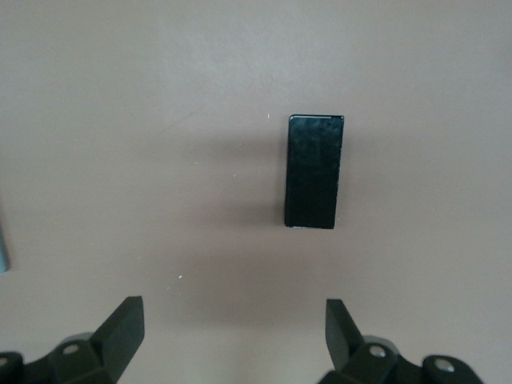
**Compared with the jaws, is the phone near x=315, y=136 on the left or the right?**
Right!

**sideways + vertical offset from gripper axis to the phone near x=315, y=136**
Right: 89 mm / up: 105 mm.

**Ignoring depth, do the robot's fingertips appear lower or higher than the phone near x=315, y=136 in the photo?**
Lower.

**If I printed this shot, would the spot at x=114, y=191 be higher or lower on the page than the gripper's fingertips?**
Higher.

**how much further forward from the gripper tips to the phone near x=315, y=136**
Approx. 257 mm.

